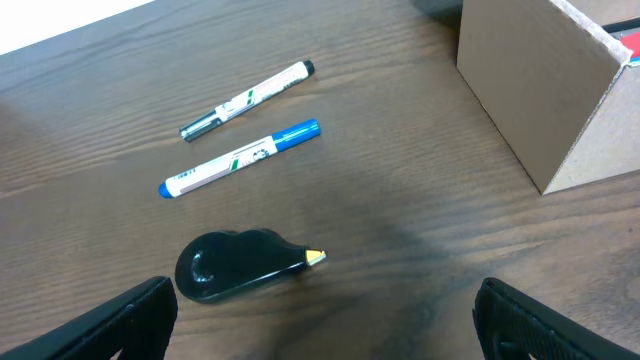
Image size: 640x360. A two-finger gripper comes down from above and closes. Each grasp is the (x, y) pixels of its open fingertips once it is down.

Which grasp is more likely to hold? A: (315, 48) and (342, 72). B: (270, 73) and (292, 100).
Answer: B

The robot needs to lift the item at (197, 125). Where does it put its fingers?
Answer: [[228, 136], [251, 85]]

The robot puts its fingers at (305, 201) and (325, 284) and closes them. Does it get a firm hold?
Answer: No

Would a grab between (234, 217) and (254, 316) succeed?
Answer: Yes

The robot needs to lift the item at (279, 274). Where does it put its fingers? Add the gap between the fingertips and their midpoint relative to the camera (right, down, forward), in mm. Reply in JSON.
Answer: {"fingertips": [[247, 222], [259, 308]], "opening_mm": 62, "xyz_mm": [-46, 53, 214]}

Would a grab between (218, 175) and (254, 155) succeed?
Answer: No

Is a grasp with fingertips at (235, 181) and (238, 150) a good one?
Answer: Yes

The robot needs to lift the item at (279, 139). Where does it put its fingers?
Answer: [[235, 142], [242, 189]]

